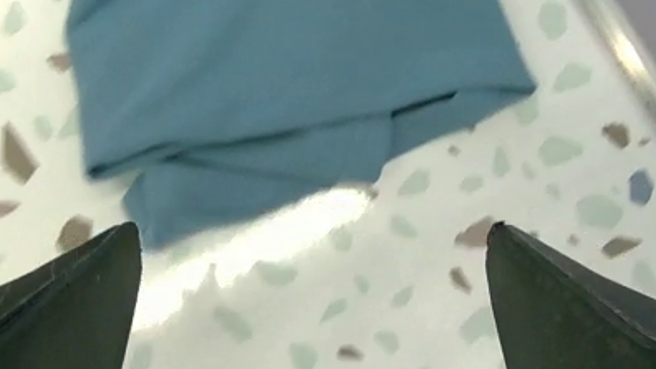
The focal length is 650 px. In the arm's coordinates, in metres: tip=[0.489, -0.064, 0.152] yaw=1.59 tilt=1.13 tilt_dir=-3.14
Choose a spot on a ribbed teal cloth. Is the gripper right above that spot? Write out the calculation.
Ribbed teal cloth: pixel (284, 22)
Where the gripper would land: (301, 283)
Offset right in the picture ≈ -0.009 m
Offset up in the picture ≈ 0.105 m
Picture right, in the arm's axes = (cos(yaw), sin(yaw)) = (cos(1.59), sin(1.59)) = (-0.019, 1.000)
Picture up, in the arm's axes = (-sin(yaw), cos(yaw)) = (-1.000, -0.019)
Move = offset right · picture right + offset up · picture up = -0.009 · (-0.019, 1.000) + 0.105 · (-1.000, -0.019) = (-0.105, -0.011) m
Goal = tip + move = (0.489, -0.064) + (-0.105, -0.011) = (0.384, -0.075) m
Distance to move = √((-0.105)² + (-0.011)²) = 0.106 m
Lined up (within 0.02 m)? 0.106 ≥ 0.02, so no
